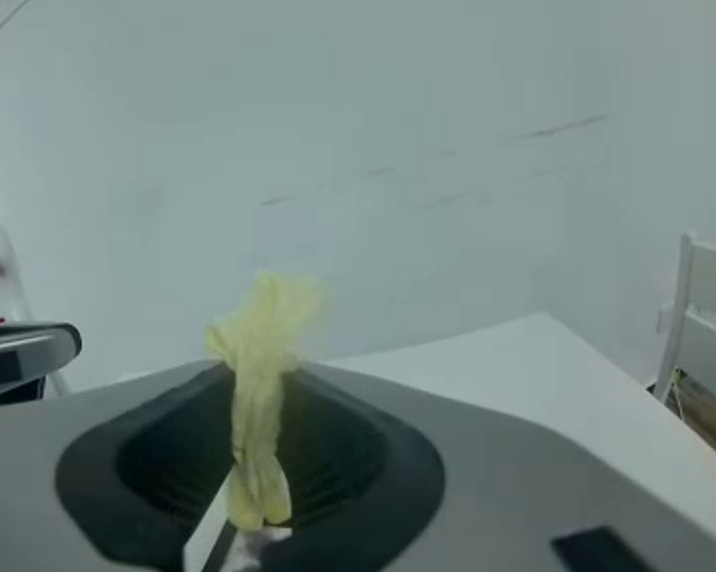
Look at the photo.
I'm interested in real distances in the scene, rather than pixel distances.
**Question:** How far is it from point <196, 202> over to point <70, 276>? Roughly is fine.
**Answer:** Around 572 millimeters

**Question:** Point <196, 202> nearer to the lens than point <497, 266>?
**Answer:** Yes

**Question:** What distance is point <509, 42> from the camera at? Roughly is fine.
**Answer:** Around 620 millimeters

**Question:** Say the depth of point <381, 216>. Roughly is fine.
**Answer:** Around 743 millimeters

